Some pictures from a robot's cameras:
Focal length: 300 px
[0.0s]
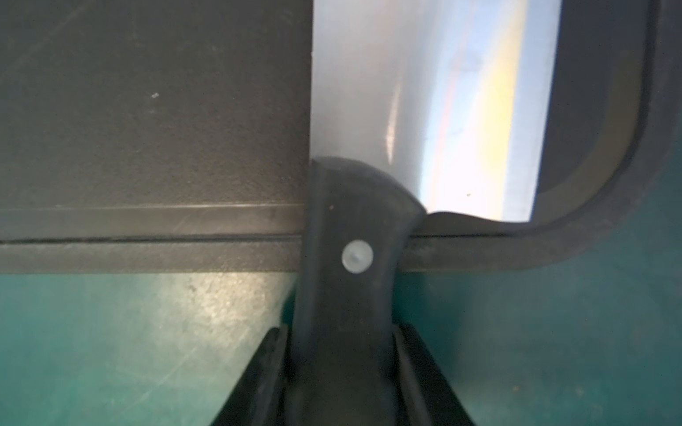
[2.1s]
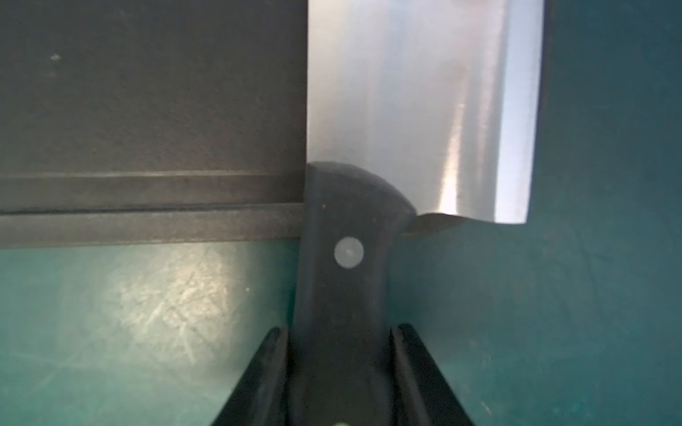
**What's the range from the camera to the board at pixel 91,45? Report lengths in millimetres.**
78 mm

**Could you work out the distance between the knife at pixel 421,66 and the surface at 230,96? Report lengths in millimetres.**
59 mm

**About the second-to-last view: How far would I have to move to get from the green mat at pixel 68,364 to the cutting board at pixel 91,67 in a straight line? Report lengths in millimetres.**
92 mm

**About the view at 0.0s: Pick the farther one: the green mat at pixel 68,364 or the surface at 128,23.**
the green mat at pixel 68,364

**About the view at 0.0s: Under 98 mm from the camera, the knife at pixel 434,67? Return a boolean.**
true

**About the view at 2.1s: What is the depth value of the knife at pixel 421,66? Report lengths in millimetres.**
88 mm

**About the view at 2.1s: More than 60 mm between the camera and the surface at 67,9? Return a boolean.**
true

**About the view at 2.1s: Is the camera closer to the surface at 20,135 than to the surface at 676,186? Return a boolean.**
true

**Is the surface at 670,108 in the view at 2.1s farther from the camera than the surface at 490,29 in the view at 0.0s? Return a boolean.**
true

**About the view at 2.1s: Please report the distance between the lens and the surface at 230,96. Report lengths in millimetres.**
87 mm

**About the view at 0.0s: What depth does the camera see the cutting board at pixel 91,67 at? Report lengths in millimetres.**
81 mm

